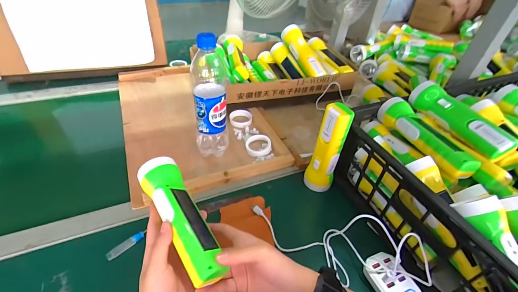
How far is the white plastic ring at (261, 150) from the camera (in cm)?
55.5
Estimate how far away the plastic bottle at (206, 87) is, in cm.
48.1
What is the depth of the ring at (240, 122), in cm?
63.7
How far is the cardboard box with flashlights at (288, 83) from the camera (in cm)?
74.2
